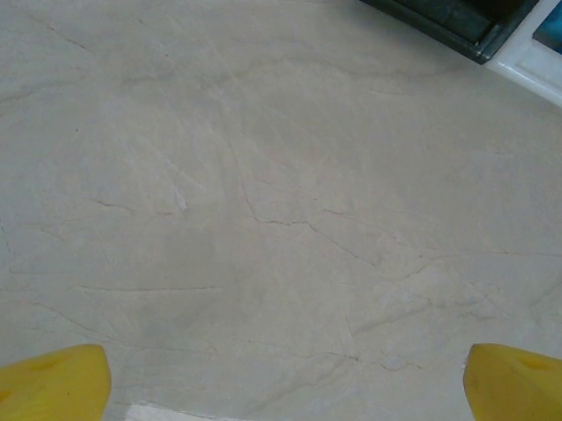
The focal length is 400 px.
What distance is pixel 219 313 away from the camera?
0.260m

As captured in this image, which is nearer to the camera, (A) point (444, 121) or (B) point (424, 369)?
(B) point (424, 369)

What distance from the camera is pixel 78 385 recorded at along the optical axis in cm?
8.0

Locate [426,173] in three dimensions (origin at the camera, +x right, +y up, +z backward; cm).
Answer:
(11.1, 2.8, -30.1)

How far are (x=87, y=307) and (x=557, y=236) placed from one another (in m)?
0.360

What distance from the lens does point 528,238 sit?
31.7cm

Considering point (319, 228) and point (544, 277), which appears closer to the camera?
point (319, 228)

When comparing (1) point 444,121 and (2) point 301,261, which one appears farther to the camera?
(1) point 444,121

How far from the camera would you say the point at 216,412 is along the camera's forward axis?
10.01 inches

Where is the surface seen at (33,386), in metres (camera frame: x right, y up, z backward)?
(-0.044, -0.031, -0.070)

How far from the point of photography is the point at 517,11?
260 millimetres

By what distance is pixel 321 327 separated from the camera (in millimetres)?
274

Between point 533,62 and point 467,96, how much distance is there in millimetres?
48

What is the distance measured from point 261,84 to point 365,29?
0.308 feet

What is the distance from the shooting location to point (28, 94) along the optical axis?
246 millimetres

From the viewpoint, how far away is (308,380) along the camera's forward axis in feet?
0.882

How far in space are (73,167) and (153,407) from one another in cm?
15.9
